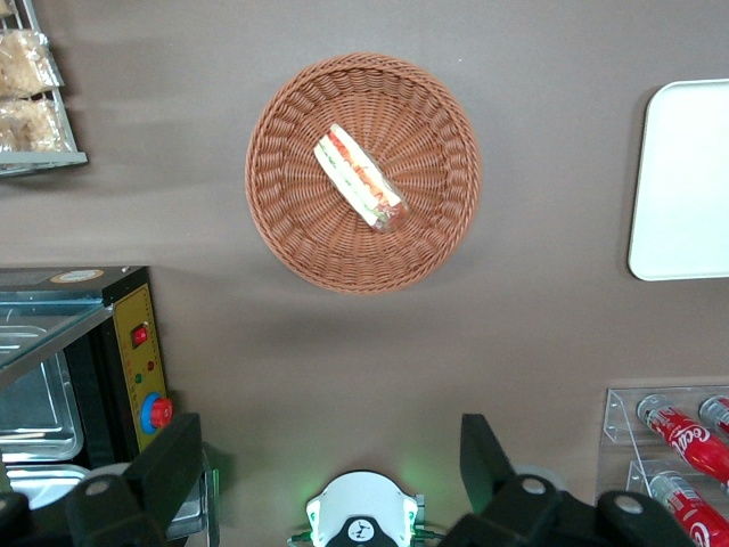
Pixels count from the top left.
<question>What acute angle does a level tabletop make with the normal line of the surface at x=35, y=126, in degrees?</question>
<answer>84</answer>
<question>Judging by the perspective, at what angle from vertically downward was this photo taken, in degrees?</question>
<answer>16</answer>
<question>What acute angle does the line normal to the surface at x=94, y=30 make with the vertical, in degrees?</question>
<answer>0</answer>
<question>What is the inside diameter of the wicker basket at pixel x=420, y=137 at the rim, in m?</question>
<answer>0.274</answer>
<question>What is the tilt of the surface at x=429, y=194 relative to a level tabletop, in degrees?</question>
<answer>7</answer>
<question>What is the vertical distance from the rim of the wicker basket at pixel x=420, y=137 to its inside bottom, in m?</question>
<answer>0.042</answer>
